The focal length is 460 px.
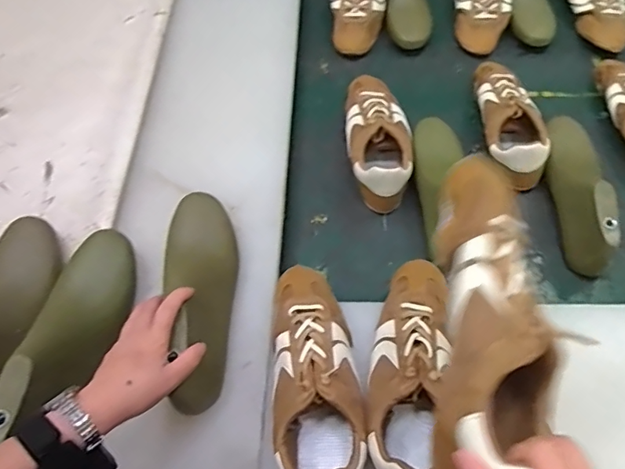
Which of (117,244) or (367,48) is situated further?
(367,48)

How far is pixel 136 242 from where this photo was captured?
66.8 centimetres

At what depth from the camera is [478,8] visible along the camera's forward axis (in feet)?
2.890

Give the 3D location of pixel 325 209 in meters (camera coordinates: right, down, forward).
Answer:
(0.022, -0.039, 0.718)

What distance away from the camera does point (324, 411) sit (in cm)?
53.2

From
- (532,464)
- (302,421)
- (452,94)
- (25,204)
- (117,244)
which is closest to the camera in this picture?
(532,464)

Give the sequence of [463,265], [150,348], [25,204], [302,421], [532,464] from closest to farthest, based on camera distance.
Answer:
[532,464] < [463,265] < [150,348] < [302,421] < [25,204]

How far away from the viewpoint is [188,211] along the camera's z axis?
24.40 inches

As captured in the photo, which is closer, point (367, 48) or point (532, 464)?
point (532, 464)

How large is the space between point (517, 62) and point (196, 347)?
0.806 m

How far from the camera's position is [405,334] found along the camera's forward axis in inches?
20.71

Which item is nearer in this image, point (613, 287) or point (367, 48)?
point (613, 287)

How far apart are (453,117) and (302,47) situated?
31.7 cm

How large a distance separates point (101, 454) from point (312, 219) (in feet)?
1.307

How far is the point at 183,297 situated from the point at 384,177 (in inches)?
12.80

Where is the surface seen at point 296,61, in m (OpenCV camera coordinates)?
(-0.027, -0.323, 0.859)

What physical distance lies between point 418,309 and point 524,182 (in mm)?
317

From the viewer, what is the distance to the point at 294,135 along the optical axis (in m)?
0.780

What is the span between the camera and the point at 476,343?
1.013 ft

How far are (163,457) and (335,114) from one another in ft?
1.851

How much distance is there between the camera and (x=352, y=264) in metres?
0.676

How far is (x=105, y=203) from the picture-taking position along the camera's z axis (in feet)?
2.268

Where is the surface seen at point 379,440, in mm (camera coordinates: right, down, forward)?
(69, 208, 469)
